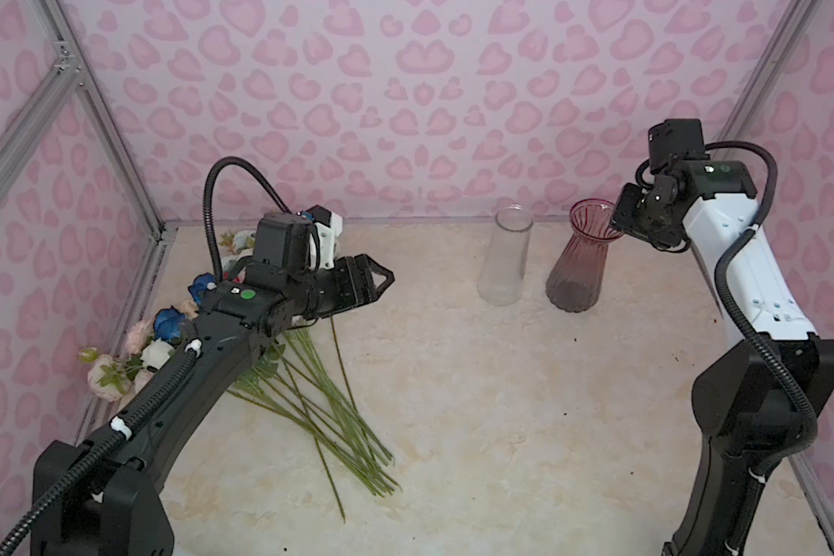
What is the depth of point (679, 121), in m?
0.705
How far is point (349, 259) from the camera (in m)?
0.723
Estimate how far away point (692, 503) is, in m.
0.647
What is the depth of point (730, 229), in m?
0.593
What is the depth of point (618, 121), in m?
1.085
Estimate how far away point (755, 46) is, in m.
0.970
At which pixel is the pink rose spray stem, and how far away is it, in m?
(293, 381), 0.967 m
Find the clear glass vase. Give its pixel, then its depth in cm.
(500, 279), 109.1 cm
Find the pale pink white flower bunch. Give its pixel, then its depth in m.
(135, 371), 0.953 m
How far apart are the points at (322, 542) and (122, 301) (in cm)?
65.4
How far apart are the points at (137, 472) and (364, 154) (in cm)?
82.4
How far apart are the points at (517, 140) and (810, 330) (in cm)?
68.3
